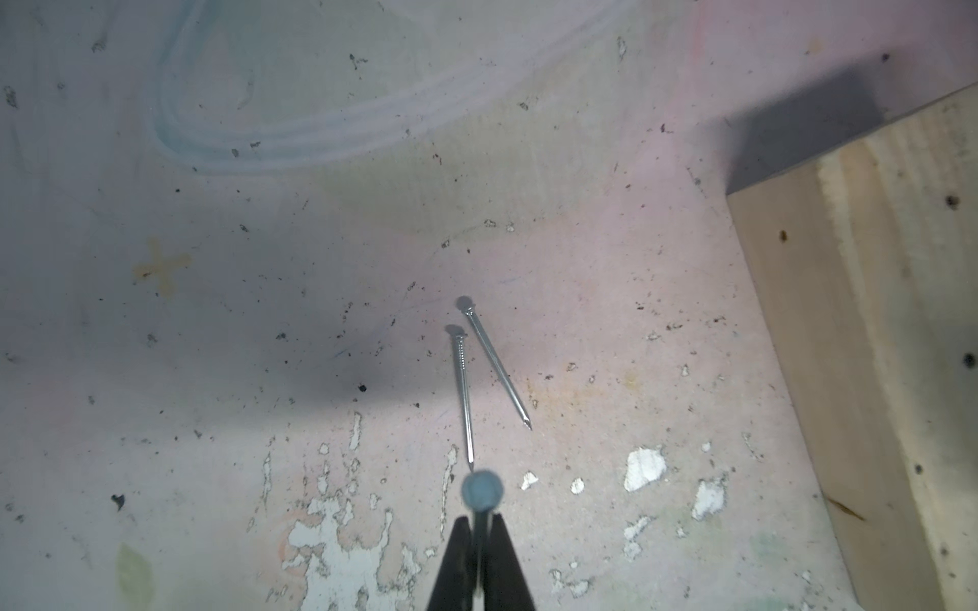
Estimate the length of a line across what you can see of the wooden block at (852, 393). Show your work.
Real size ~ 18.4 cm
Edge pixels: (852, 141), (852, 582)
Size in pixels = 582 - 141 = 441 px
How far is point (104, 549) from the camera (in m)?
0.15
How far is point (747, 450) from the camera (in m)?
0.16
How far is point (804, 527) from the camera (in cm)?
16.5
